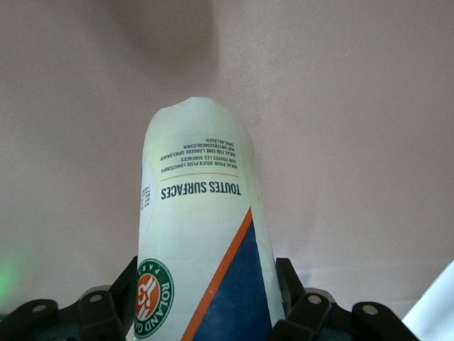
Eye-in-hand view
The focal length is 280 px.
measured depth of the labelled can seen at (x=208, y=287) (mm): 109
